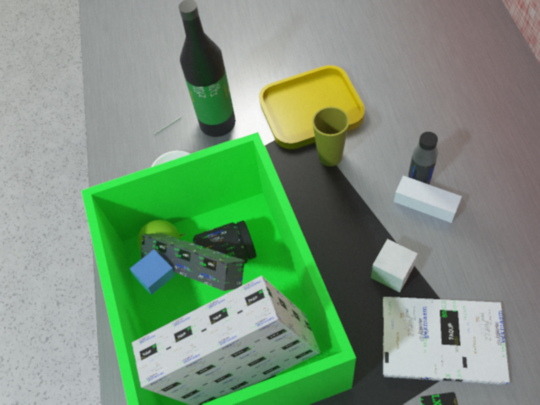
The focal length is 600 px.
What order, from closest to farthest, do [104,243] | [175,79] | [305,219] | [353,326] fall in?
[104,243] → [353,326] → [305,219] → [175,79]

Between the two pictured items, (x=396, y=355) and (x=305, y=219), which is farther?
(x=305, y=219)

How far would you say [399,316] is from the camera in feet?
3.19

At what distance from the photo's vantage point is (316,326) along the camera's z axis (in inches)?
38.77

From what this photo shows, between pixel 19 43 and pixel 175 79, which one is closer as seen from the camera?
pixel 175 79

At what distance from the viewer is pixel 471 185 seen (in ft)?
3.60

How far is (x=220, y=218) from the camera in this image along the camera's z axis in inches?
43.41

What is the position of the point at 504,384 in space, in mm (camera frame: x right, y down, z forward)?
(358, 277, 915)

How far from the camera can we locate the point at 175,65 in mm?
1309

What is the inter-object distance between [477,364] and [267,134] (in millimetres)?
572

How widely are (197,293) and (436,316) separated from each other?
39.9cm

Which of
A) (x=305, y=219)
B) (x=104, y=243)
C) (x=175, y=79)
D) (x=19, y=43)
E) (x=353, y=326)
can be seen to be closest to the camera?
(x=104, y=243)

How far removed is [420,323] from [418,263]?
111 mm

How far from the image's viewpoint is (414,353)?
3.084ft

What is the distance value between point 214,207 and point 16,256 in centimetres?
116.4

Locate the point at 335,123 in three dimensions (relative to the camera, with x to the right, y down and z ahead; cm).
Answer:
(12.0, -14.5, 110.4)

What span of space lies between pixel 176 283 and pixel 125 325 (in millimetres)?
185

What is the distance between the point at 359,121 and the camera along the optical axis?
3.852 ft

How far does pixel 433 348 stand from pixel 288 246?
28.1 centimetres

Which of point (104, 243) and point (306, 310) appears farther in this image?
point (306, 310)

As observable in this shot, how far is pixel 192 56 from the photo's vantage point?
3.358 feet

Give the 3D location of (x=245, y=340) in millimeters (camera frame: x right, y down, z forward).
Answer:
(-29, 168, 732)

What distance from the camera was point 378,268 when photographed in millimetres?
976
